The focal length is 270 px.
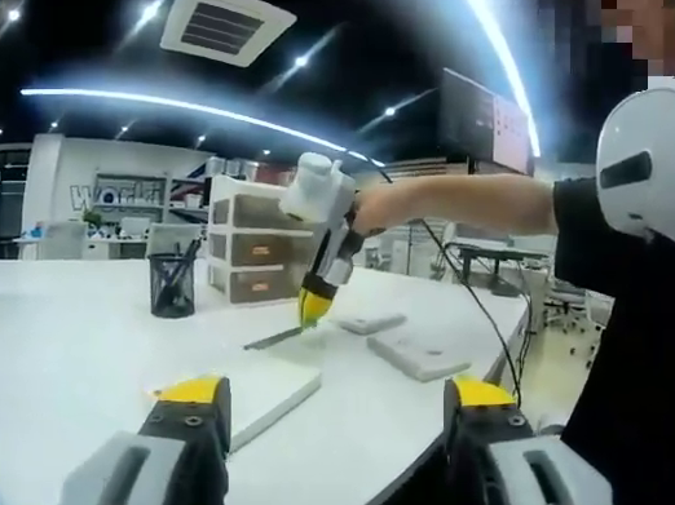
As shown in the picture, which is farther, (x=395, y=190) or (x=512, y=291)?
(x=512, y=291)

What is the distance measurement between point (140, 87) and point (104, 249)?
2.238 meters

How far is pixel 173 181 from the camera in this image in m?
4.486

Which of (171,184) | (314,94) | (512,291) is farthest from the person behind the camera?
(171,184)

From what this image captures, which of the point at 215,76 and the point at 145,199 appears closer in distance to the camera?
the point at 215,76

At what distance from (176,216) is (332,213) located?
5192 mm

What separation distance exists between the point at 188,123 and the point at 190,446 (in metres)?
5.078

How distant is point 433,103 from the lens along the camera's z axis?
317.5 centimetres

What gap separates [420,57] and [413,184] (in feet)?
9.331

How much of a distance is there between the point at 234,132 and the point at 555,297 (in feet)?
18.993

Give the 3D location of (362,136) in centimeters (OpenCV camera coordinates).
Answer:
(44.5, -205.8, 451.6)

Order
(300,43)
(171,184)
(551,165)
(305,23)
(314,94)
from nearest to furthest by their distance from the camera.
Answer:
1. (305,23)
2. (300,43)
3. (314,94)
4. (551,165)
5. (171,184)

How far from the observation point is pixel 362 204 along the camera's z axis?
1.010ft

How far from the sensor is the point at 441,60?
219.1cm

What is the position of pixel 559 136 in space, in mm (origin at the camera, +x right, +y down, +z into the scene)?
(3489, -1829, 2934)

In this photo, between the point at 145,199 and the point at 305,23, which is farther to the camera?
the point at 145,199

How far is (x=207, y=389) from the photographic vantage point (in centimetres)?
8.9

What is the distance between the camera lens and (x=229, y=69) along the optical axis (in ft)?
8.087

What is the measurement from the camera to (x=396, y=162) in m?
5.528

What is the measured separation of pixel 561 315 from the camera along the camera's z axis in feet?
9.012

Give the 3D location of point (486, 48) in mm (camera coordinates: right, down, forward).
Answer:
(1448, -1982, 1789)

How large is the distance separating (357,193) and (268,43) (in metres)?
2.270

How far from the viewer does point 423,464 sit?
0.148 meters
